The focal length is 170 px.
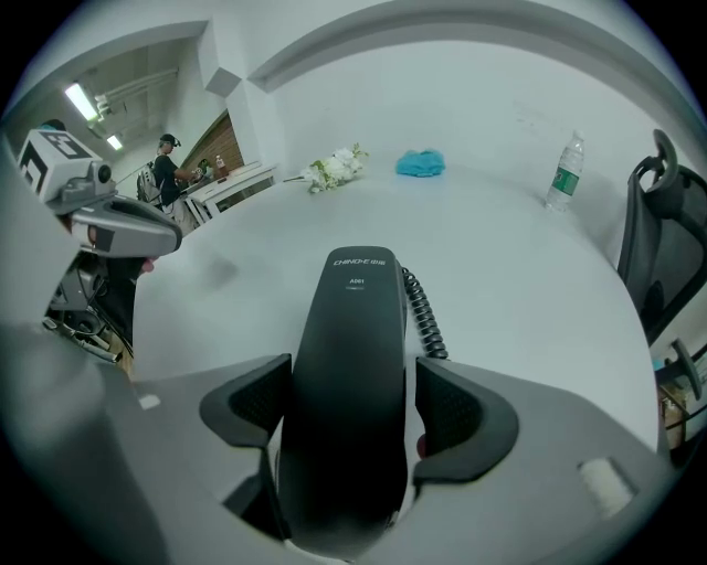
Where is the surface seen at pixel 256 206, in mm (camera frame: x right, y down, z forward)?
(-256, -189, 384)

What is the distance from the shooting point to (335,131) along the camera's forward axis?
803 mm

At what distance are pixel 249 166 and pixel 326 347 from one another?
1579 mm

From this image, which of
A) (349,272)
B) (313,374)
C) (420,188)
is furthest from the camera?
(420,188)

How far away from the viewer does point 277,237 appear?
0.257m

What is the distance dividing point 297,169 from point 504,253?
1.435 m

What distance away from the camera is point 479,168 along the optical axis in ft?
1.818

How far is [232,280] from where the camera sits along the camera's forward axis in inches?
7.75

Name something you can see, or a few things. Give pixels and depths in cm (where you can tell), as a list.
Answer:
- coiled cord (425, 321)
- blue cloth (420, 164): 41.4 cm
- clear water bottle (563, 171)
- dark office chair (663, 244)
- telephone (354, 332): 9.7 cm
- person (169, 167)

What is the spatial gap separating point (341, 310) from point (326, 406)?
5.6 cm

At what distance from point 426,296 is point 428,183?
0.360 metres

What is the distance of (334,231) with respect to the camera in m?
0.248

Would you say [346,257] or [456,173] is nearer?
[346,257]

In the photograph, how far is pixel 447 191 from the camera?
0.331 metres

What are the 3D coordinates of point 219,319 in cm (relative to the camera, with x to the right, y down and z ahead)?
(-15.2, 4.6, 15.6)

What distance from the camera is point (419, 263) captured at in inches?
7.15

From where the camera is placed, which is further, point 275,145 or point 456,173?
point 275,145

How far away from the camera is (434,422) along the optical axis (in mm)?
71
